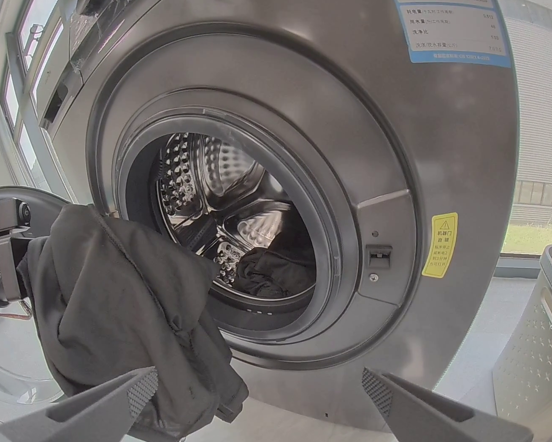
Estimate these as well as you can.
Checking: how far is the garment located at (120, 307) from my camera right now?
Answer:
5.5 inches
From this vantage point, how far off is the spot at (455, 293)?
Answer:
5.8 inches
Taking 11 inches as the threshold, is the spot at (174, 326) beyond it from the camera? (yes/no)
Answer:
no
